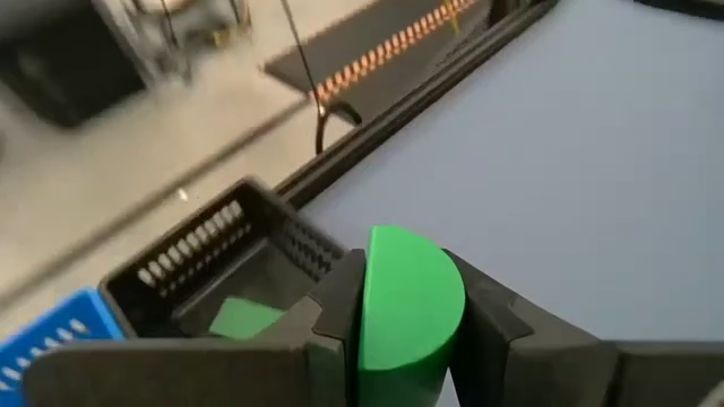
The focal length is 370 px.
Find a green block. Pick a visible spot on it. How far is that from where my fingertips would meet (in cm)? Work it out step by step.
Where the fingertips would meet: pixel (399, 271), depth ≈ 11.0 cm
Green block: pixel (410, 304), depth ≈ 7.7 cm
Forward = object depth - fingertip depth = 7.7 - 11.0 = -3.3 cm
Right of the fingertips ≈ -0.1 cm
Down from the fingertips ≈ 0.1 cm
Straight-line distance = sqrt(forward^2 + right^2 + down^2) = sqrt((-3.3)^2 + (-0.1)^2 + 0.1^2) = 3.3 cm
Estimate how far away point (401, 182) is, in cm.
30.5
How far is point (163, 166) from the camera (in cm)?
158.5
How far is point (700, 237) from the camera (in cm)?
24.8
